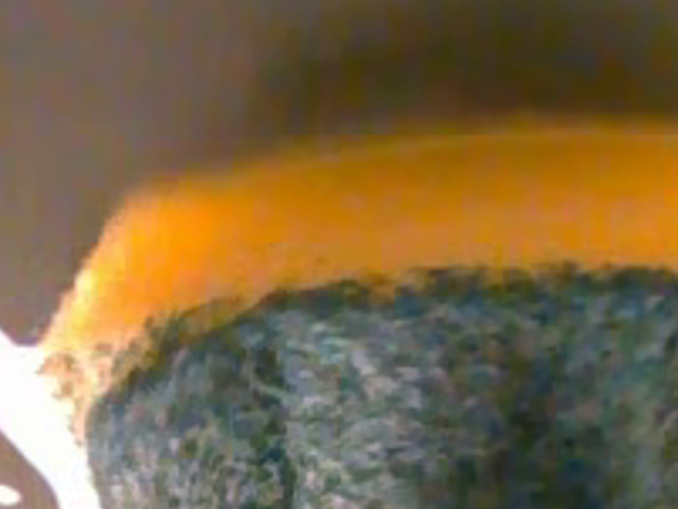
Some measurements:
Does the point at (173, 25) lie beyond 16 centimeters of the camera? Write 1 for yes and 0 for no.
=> 0
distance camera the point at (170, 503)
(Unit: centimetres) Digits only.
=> 7.1
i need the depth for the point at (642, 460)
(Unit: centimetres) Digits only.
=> 6.3
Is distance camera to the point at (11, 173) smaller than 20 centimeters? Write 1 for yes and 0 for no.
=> 1
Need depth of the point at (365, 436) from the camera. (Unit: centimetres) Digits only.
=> 6.6
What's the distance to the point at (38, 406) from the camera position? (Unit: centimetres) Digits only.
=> 10.1
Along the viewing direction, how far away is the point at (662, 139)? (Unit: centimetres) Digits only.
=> 7.5
